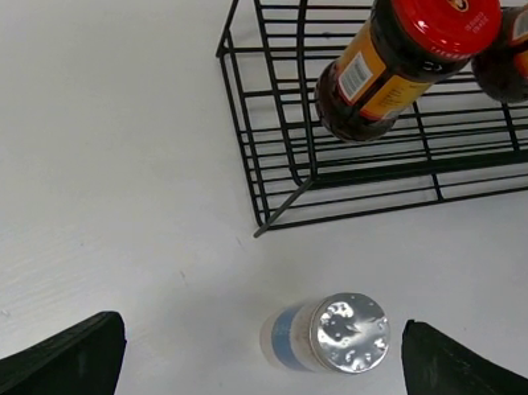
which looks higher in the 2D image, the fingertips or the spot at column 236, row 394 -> In the 2D image, the fingertips appear higher than the spot at column 236, row 394.
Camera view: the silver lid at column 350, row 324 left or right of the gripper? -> Right, judging by the image.
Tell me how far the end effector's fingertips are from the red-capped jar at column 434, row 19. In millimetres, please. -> About 213 millimetres straight-line.
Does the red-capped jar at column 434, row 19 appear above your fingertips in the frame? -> Yes.
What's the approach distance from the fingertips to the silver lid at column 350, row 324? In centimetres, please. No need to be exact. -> I'd say 12 centimetres.
